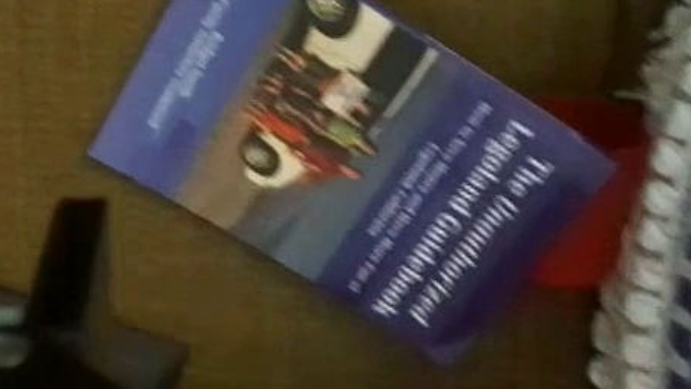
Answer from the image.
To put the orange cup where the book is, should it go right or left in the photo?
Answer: left
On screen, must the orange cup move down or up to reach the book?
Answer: up
